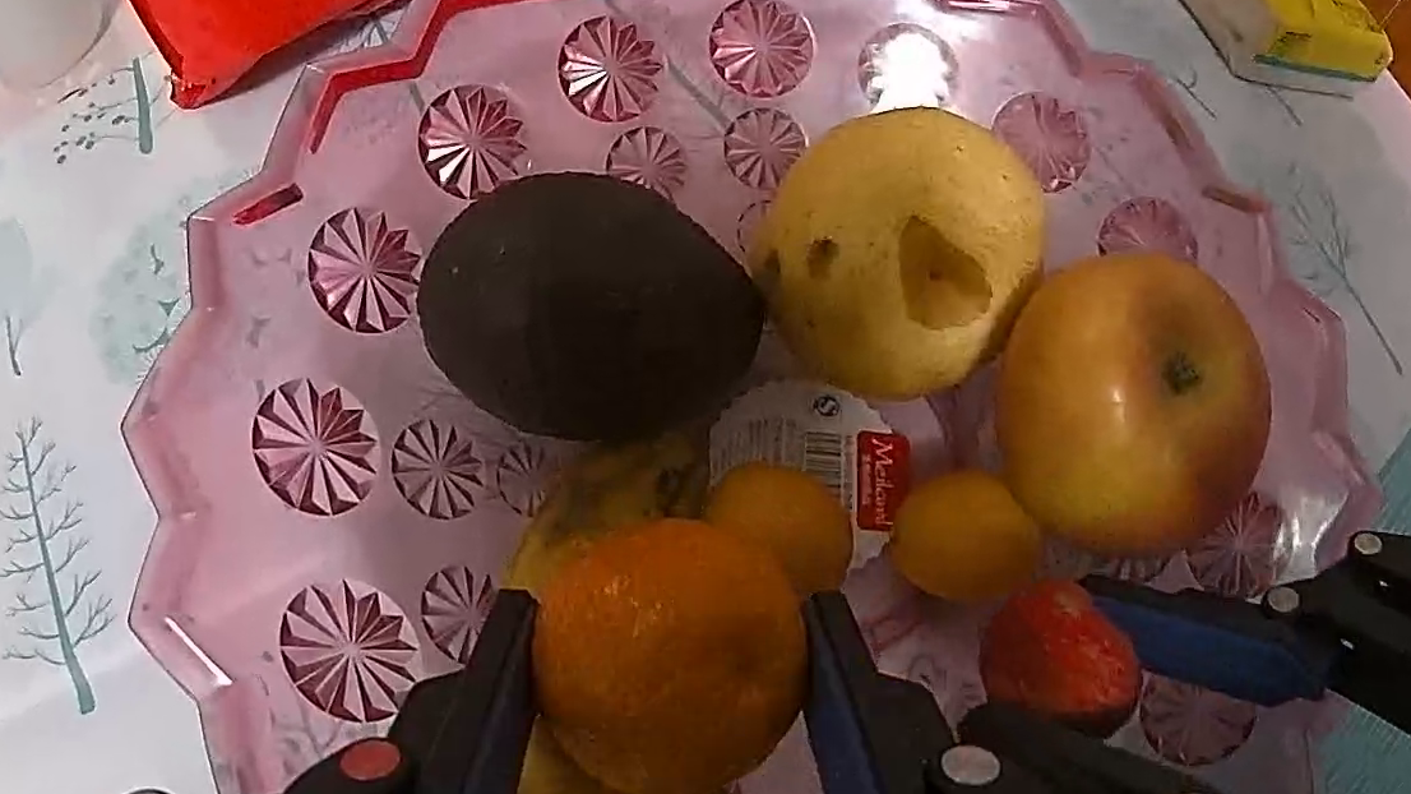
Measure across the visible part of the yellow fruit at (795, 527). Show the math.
True size ≈ 3.4 cm
Endpoints: (727, 473), (847, 568)
Apparent size = √((847 - 727)² + (568 - 473)²) = 153 px
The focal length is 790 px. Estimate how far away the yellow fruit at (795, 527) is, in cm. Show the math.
Distance from the camera = focal length × true size / apparent size = 790 × 3.4 / 153 = 17.6 cm
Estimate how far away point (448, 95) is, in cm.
17.7
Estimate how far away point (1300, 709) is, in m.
0.12
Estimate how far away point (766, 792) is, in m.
0.15
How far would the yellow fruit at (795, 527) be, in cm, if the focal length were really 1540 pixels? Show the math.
Distance from the camera = focal length × true size / apparent size = 1540 × 3.4 / 153 = 34.2 cm
